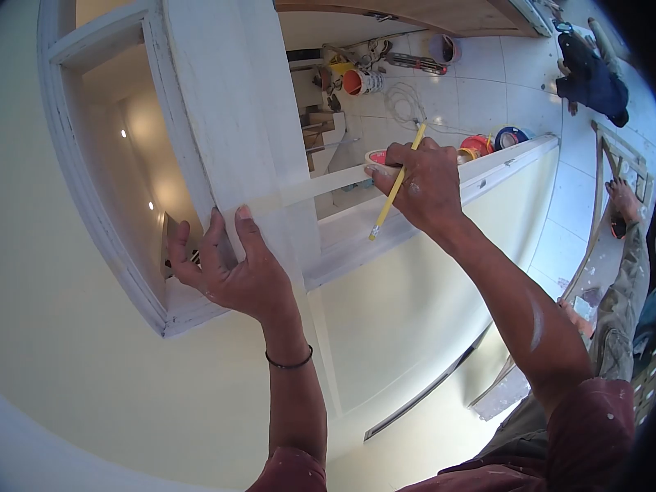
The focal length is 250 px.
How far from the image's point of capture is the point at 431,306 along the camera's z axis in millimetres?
670

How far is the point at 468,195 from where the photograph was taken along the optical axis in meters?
0.554

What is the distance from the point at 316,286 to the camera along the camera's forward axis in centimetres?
38.1

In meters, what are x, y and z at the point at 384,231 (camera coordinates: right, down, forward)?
(0.098, -0.025, 0.433)

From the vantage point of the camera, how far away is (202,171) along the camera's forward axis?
0.756 feet

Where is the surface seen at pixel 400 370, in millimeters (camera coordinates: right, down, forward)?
(274, 445, 814)

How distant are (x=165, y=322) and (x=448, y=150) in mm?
453

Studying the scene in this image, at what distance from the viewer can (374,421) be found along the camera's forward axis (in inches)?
48.91

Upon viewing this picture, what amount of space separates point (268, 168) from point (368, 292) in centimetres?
29.8

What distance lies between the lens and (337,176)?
1.022 ft

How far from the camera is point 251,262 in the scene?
0.248 m

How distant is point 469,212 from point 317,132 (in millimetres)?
3152

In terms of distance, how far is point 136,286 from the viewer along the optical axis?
0.237 metres

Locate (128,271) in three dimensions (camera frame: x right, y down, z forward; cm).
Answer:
(-23.1, 2.9, 22.6)

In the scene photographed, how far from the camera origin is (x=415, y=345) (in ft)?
2.496
